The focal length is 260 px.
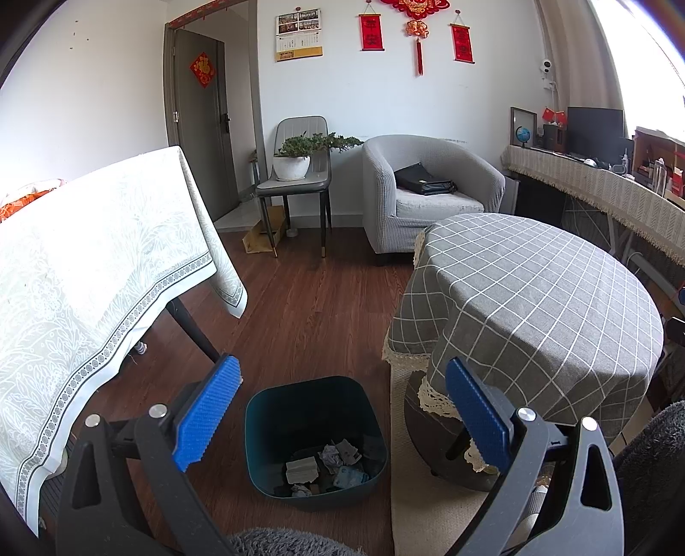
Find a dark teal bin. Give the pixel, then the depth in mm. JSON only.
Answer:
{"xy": [314, 402], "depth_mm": 506}

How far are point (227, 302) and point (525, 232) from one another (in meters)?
0.70

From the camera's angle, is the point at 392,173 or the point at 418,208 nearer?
the point at 392,173

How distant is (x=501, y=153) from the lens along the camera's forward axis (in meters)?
1.47

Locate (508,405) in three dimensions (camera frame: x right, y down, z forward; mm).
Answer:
(57, 41, 68)

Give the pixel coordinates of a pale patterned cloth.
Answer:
(85, 273)

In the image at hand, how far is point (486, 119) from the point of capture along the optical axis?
4.452ft

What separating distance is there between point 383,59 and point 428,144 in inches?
26.67

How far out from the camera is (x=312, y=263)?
147.1 cm

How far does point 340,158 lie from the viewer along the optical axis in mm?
1626

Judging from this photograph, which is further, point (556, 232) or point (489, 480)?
point (556, 232)

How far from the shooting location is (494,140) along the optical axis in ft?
4.68

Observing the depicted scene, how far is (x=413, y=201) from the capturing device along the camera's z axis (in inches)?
45.87

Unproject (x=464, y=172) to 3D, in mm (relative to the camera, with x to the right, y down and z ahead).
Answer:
(706, -631, 1285)

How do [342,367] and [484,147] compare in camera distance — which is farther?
[484,147]

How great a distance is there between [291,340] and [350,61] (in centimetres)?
171.4

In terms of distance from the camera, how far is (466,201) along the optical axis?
3.887ft

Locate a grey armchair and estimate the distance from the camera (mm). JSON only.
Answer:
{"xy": [428, 196], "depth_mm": 1227}

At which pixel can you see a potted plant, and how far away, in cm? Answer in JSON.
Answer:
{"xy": [299, 162], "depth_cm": 135.9}

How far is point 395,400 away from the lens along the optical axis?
70.6 cm

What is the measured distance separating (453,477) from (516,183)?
5.498 feet
